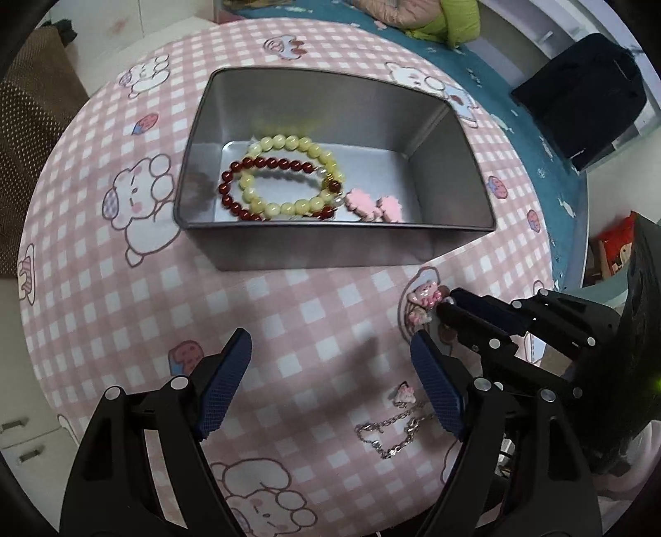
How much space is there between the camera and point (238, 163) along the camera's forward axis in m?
0.139

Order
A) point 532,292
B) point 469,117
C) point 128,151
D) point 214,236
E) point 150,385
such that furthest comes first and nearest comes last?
1. point 469,117
2. point 532,292
3. point 128,151
4. point 150,385
5. point 214,236

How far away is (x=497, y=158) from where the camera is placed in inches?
8.92

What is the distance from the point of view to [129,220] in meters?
0.128

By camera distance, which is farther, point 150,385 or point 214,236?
point 150,385

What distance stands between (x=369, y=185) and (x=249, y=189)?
0.271 ft

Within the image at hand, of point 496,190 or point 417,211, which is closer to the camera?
point 417,211

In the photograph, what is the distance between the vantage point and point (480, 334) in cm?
12.8

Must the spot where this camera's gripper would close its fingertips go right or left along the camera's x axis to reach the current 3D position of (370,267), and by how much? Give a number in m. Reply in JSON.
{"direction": "right", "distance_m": 0.025}

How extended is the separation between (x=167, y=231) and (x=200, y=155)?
0.063 m

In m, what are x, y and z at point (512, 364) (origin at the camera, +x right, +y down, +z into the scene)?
(0.094, 0.052, 0.100)

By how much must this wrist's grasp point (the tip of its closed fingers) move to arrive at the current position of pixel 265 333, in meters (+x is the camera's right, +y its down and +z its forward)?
(-0.037, 0.003, 0.004)

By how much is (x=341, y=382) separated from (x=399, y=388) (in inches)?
1.52

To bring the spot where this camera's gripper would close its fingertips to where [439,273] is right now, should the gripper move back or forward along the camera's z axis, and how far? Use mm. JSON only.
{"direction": "forward", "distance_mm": 39}

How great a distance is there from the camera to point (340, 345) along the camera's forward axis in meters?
0.143

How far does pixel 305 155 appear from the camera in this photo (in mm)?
165

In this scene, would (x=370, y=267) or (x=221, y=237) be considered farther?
(x=370, y=267)

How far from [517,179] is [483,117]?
9.5 centimetres

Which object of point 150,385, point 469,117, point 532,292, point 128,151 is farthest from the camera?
point 469,117

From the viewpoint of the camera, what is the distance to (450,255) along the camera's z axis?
17.6 centimetres

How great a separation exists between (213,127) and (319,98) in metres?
0.064

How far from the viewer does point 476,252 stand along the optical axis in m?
0.183

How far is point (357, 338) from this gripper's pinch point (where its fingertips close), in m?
0.024

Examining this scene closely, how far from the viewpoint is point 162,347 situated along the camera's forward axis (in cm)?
11.8

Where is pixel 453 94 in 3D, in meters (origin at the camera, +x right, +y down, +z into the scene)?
(0.155, -0.217, 0.240)

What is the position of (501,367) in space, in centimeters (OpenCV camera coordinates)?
(8.9, 5.3, 10.3)

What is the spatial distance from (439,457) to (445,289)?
131 mm
